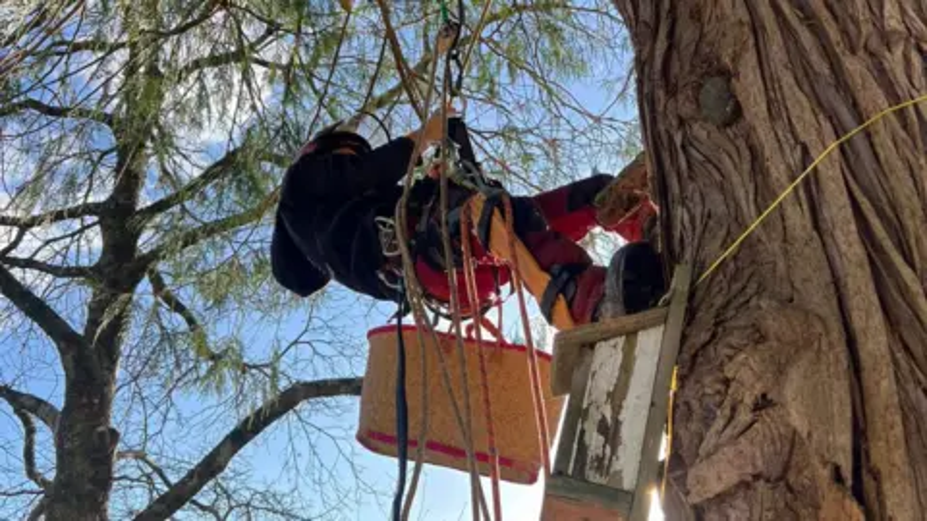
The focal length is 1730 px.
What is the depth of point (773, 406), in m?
3.426
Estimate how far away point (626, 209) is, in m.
4.988
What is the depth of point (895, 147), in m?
3.627
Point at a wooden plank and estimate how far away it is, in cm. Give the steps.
Location: (617, 410)
Endpoints: (601, 483), (634, 334)
Size in the image = sqrt((634 - 601)**2 + (483 - 334)**2) = 153 px
Real size ~ 32.0 cm
Depth = focal length * real size / size in the image = 1730 * 32.0 / 153 = 361.8 cm
